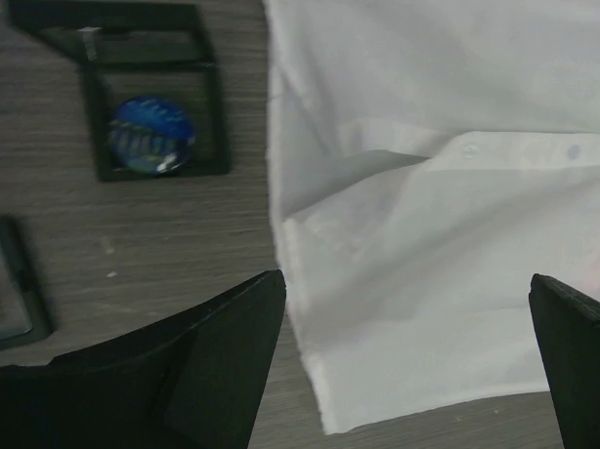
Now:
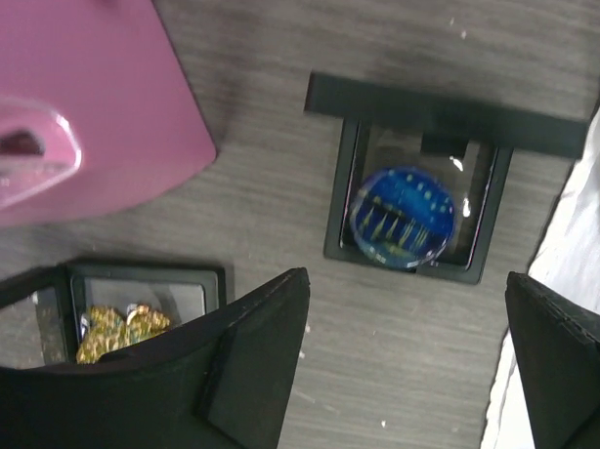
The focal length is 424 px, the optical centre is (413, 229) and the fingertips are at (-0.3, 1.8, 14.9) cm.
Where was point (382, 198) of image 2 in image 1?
[131, 122]
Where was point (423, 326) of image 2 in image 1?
[206, 221]
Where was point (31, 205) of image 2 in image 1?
out of view
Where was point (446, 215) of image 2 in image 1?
[183, 122]
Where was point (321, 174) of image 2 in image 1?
[79, 123]
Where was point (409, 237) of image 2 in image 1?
[162, 145]
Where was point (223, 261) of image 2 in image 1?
[12, 213]
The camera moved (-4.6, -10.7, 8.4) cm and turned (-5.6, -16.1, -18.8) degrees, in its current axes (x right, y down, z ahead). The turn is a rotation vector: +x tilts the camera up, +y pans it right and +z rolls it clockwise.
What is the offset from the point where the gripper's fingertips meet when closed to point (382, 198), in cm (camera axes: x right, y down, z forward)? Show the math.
In image 1: (131, 122)
Lens distortion: small
Without the rotation = (131, 122) rotated by (5.6, 16.1, 18.8) degrees = (320, 32)
Parallax in y = 32 − 198 = -166 px
Pixels from centre = 32 − 229 = -197 px
Depth = (focal length × move down − pixels from centre × move ahead) / parallax = (424 × (-10.7) − (-197) × 8.4) / (-166) = (-4536.8 − (-1654.8)) / (-166) = -2882 / (-166) = 17.4 cm
Right of the camera = (x − centre x) × depth / focal length = (382 − 413) × 17.4 / 424 = -1.3 cm
Down from the camera = (y − centre y) × depth / focal length = (198 − 229) × 17.4 / 424 = -1.3 cm
Offset = (right, down, depth) − fingertips = (-1.3, -1.3, 17.4) − (-0.3, 1.8, 14.9) = (-1.0, -3.1, 2.5) cm
Would the fingertips close on that exact spot? no
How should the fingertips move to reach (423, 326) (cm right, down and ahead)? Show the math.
In image 1: (206, 221)
Lens distortion: small
Without the rotation = (206, 221) rotated by (5.6, 16.1, 18.8) degrees = (354, 139)
Parallax in y = 139 − 326 = -187 px
Pixels from centre = 139 − 229 = -90 px
Depth = (focal length × move down − pixels from centre × move ahead) / parallax = (424 × (-10.7) − (-90) × 8.4) / (-187) = (-4536.8 − (-756)) / (-187) = -3780.8 / (-187) = 20.2 cm
Right of the camera = (x − centre x) × depth / focal length = (423 − 413) × 20.2 / 424 = 0.5 cm
Down from the camera = (y − centre y) × depth / focal length = (326 − 229) × 20.2 / 424 = 4.6 cm
Offset = (right, down, depth) − fingertips = (0.5, 4.6, 20.2) − (-0.3, 1.8, 14.9) = (0.8, 2.8, 5.3) cm
Would the fingertips close on that exact spot? no
